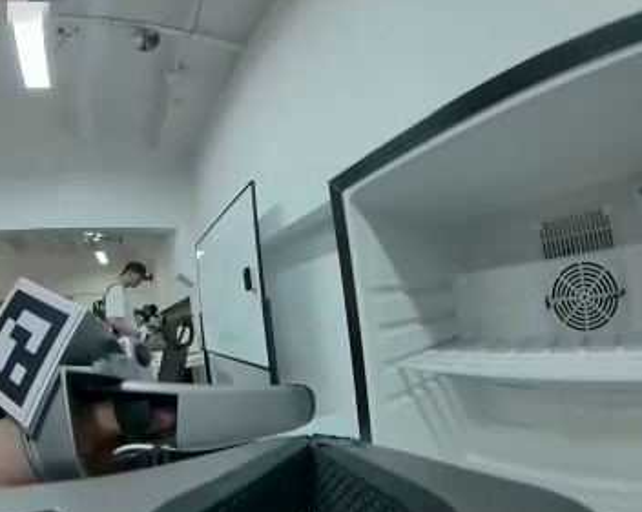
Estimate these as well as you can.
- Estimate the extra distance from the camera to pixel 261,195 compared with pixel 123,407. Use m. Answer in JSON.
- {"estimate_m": 1.46}
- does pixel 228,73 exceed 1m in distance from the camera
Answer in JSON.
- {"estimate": true}
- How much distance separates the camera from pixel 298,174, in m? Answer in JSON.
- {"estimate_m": 1.28}
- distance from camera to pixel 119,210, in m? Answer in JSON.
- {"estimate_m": 2.55}
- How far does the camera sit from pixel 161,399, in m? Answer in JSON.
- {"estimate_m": 0.10}
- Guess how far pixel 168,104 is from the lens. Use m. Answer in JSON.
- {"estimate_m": 2.32}
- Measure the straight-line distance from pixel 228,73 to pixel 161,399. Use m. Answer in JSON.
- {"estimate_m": 2.80}
